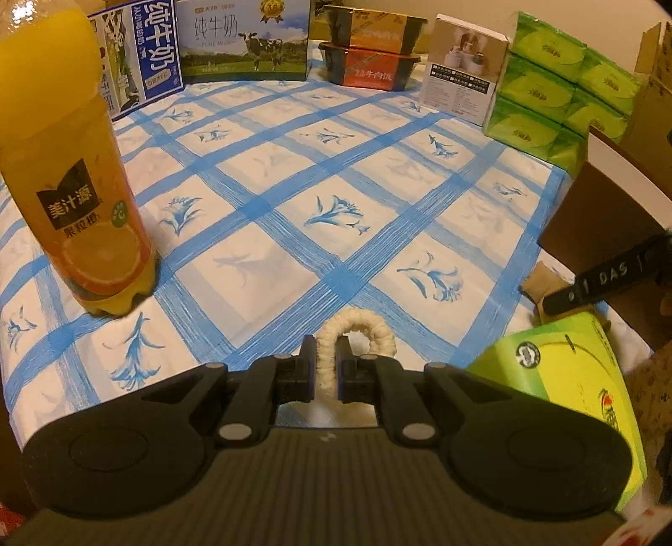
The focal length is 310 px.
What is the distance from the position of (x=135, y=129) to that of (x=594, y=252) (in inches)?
26.19

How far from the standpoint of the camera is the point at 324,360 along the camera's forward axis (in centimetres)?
13.7

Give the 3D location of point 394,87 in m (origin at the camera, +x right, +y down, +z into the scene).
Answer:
(0.137, -0.365, 0.561)

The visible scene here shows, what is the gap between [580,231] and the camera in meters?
0.254

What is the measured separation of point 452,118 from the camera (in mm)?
502

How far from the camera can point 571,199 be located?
24.7cm

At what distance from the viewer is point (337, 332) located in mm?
149

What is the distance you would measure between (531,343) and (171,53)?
70.2cm

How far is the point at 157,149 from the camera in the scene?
1.219 feet

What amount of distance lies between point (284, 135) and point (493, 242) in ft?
0.977

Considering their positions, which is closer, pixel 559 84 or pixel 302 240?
pixel 302 240

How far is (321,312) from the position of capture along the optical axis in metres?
0.233

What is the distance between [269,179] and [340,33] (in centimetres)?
39.7

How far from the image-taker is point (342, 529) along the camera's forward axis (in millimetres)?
35

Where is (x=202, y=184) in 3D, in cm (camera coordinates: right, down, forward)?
(-13.9, -9.0, 32.2)

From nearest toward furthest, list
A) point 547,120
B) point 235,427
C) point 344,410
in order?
point 235,427, point 344,410, point 547,120

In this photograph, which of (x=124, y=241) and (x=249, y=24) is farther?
(x=249, y=24)
